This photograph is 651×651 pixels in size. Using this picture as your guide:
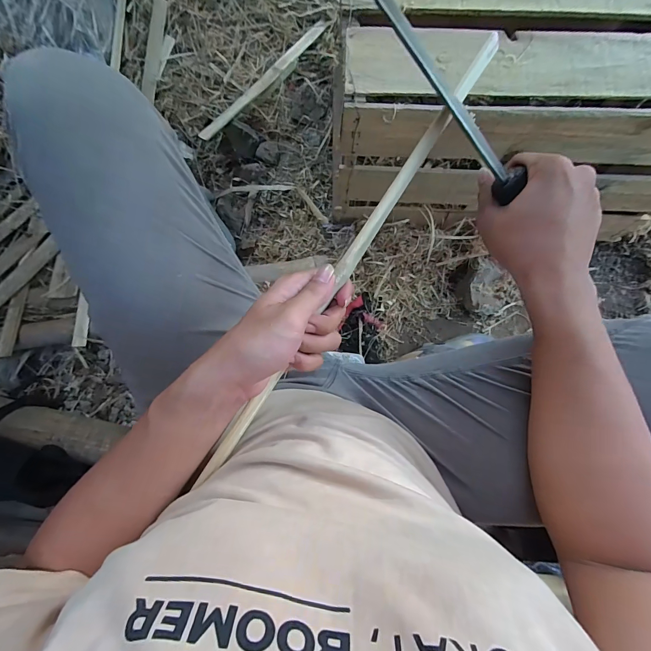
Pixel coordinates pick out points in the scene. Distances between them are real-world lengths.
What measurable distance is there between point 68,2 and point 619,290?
1.250 m

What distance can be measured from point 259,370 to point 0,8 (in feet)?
2.977

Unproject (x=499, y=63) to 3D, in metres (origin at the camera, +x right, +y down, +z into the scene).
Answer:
(0.215, -0.324, 0.443)

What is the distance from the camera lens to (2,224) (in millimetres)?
717

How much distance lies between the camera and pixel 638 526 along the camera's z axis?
25.5cm

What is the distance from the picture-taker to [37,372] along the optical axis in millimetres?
694

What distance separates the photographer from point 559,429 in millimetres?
283

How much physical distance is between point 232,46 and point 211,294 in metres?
0.793

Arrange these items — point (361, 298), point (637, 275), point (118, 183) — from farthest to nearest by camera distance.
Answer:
point (637, 275)
point (361, 298)
point (118, 183)

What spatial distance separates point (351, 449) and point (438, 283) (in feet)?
1.681

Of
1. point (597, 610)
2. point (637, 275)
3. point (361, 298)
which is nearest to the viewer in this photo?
point (597, 610)

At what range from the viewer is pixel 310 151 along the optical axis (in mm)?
811

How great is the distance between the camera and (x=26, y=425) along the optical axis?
60.0 cm

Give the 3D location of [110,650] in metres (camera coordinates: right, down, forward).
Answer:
(-0.093, 0.140, 0.154)

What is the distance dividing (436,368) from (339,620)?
0.940 feet

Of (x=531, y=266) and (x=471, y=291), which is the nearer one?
(x=531, y=266)

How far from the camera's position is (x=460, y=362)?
15.82 inches

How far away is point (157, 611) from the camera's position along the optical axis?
0.538 feet

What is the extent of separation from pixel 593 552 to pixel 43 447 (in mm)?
745

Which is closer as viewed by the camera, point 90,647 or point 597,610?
point 90,647

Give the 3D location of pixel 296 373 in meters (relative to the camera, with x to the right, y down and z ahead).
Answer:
(-0.035, 0.057, 0.425)

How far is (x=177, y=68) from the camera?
2.717ft

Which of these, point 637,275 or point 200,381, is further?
point 637,275
